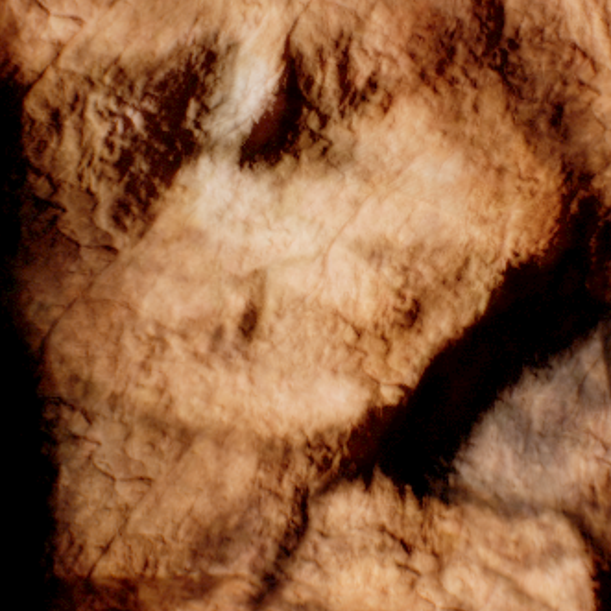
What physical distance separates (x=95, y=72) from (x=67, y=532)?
1.60m

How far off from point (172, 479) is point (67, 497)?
335 mm

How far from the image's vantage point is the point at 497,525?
95.8 inches

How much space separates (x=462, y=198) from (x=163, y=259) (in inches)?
45.6

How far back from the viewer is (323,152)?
219 cm

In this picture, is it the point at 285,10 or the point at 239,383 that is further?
the point at 239,383

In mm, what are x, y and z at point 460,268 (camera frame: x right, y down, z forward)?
(621, -155, 2296)

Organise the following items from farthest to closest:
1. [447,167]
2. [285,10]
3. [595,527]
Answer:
[595,527] > [447,167] > [285,10]

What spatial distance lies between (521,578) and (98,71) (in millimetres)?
2513

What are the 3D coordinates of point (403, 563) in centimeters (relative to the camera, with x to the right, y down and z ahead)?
(39, 94, 239)

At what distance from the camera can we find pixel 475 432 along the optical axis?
2455mm

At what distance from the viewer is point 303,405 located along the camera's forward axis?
2.37m

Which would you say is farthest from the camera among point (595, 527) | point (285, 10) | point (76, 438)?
point (595, 527)

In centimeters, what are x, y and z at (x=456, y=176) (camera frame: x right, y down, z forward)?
(58, -50, 215)

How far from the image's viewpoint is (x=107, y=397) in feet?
7.64

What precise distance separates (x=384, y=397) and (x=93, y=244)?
1243 mm

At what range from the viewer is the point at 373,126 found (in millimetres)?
2089

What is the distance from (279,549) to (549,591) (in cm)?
106

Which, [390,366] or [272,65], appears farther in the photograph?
[390,366]

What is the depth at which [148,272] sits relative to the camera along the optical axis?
7.65 feet

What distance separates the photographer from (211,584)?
243 centimetres

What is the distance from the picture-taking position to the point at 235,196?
7.40 feet

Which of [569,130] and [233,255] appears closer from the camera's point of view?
[569,130]
